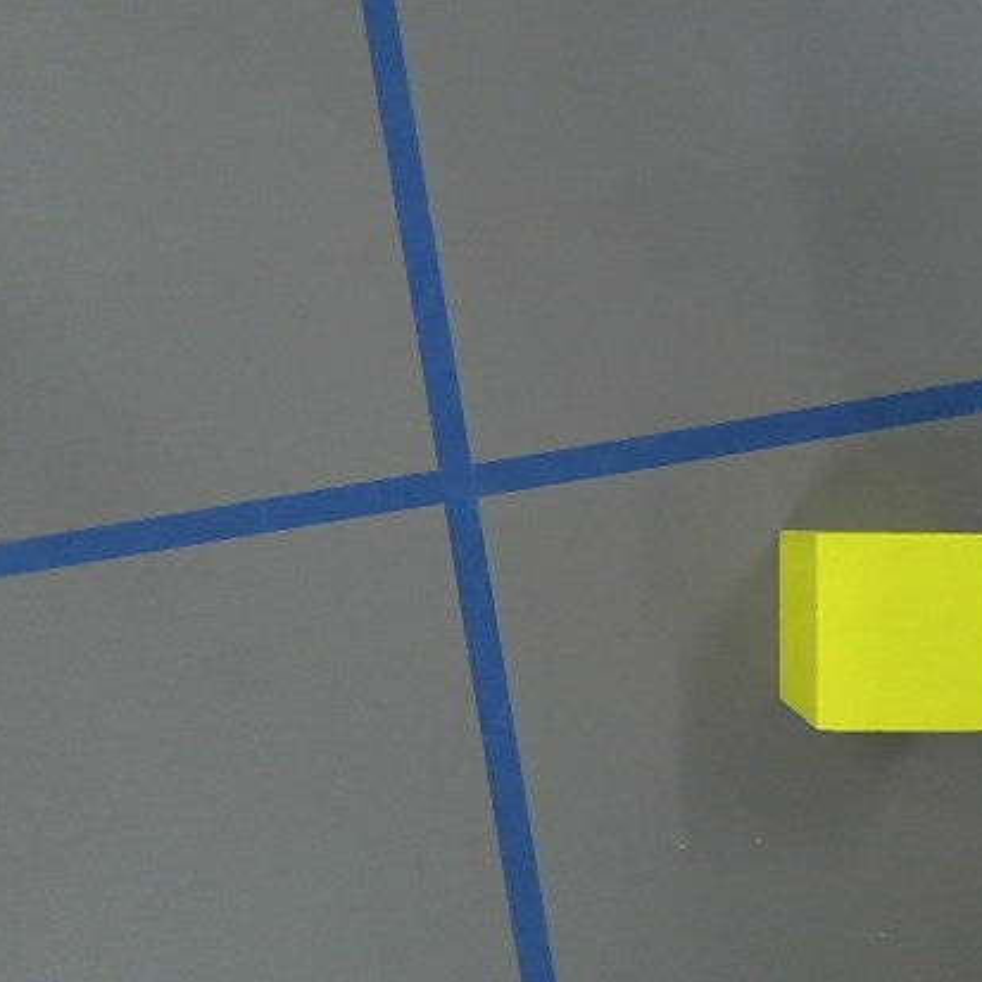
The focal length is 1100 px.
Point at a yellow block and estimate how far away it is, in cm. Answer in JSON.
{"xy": [895, 633], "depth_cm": 28.3}
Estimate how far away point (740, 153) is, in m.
0.336
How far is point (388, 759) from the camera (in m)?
0.326
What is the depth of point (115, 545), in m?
0.324
